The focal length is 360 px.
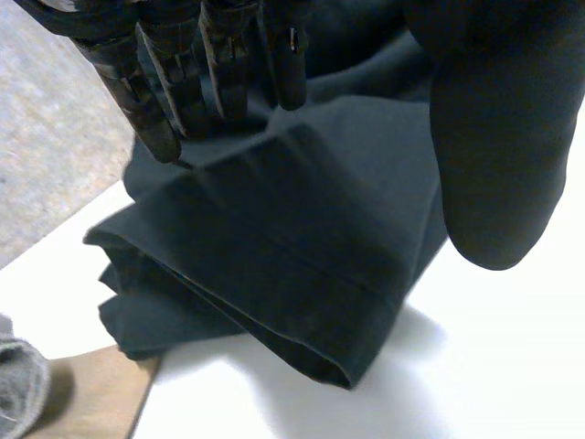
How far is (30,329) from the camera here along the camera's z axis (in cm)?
37.0

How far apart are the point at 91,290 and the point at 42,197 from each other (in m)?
0.27

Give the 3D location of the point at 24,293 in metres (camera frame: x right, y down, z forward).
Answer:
(-0.332, 0.087, 0.438)

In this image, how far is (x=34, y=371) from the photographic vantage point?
0.649 feet

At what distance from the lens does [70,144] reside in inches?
22.11

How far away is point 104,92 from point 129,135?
0.07m

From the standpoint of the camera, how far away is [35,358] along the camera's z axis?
7.96 inches

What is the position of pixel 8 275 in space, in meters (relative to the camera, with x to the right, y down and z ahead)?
(-0.405, 0.076, 0.506)

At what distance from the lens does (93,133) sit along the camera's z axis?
0.58m

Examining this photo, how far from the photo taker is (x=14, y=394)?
19.1 cm

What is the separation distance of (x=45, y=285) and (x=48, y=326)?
9.1 centimetres

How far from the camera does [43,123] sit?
535mm

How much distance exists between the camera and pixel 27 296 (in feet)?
1.40

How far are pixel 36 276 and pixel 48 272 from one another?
22 mm

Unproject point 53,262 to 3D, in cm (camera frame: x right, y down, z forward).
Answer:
(-32.0, 5.4, 47.5)

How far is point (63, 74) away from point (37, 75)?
0.03m

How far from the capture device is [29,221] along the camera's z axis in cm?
55.4
